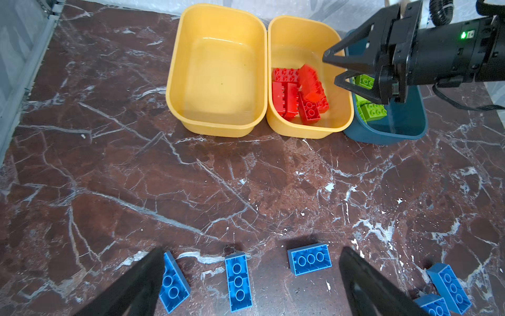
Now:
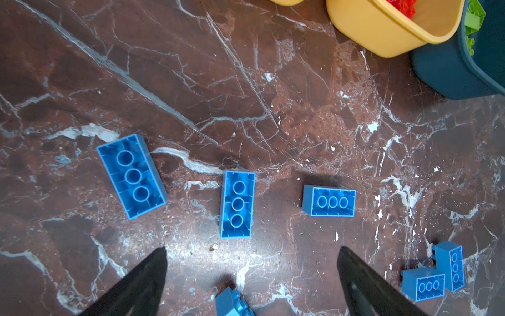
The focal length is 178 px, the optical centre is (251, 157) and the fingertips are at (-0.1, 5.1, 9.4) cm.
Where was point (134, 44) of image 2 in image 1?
[158, 193]
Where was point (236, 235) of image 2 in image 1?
[242, 307]
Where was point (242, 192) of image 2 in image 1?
[239, 271]
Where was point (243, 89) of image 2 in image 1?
[228, 195]
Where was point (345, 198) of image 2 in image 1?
[320, 253]
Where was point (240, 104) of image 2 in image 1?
[228, 206]
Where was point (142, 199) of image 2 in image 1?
[174, 296]
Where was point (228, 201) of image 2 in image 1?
[231, 281]
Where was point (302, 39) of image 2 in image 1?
[259, 149]
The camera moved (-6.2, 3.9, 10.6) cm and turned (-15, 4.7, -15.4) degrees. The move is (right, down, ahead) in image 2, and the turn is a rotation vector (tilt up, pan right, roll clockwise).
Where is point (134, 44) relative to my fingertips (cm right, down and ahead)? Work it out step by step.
Same point in image 1: (158, 193)
Lens distortion: small, but non-square pixels can throw off triangulation
Depth by eye ≈ 17.4 cm
Right of the camera ≈ -11.5 cm
Down from the camera ≈ -10.4 cm
Offset = (right, down, depth) - fingertips = (-11.5, -10.4, 17.4) - (-0.1, 5.1, 9.4) = (-11.4, -15.5, 8.0) cm
If I closed now, would that point be between the fingertips? no
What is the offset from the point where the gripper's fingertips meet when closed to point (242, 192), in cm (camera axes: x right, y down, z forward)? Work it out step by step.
Same point in image 1: (239, 271)
Lens distortion: small, but non-square pixels can throw off triangulation
Depth by eye ≈ 18.5 cm
Right of the camera ≈ -1.0 cm
Down from the camera ≈ 3.5 cm
Offset = (right, down, depth) - fingertips = (-1.0, 3.5, 18.5) - (-0.1, 5.1, 9.4) = (-0.9, -1.6, 9.1) cm
If I closed now, would that point be between the fingertips? no
